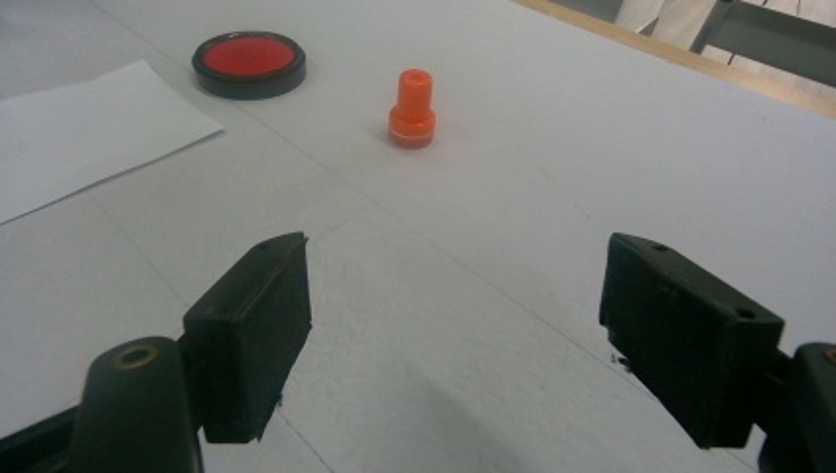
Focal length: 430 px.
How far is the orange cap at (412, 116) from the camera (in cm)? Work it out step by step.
Physical span ≈ 4.0 cm
Edges: (412, 69), (412, 146)
Span in the image = 146 - 69 = 77 px
Distance from the camera = focal length * physical span / span in the image = 430 * 4.0 / 77 = 22.3 cm
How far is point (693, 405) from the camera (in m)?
0.073
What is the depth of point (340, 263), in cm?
18.3
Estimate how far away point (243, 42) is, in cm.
28.4
